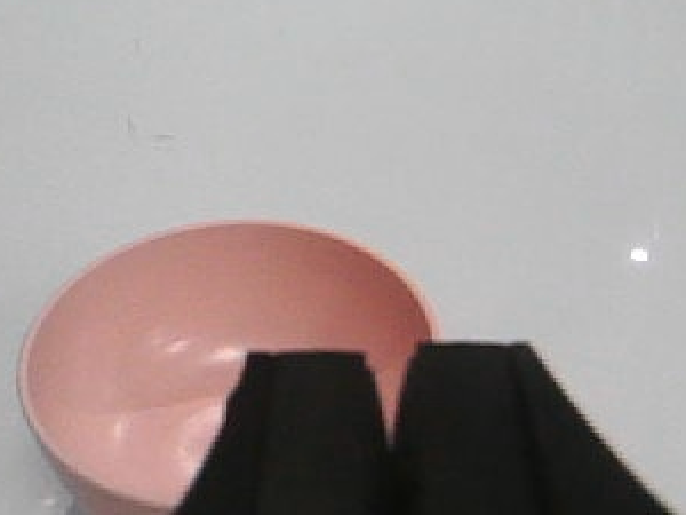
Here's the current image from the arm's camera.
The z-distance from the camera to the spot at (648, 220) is 0.525 metres.
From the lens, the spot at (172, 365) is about 0.421 metres away.
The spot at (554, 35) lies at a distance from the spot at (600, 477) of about 0.610 metres.
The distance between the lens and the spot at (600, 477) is 0.090 metres.
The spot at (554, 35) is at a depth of 0.671 metres.
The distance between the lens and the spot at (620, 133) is 0.584 metres.
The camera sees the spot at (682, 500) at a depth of 0.400 metres.
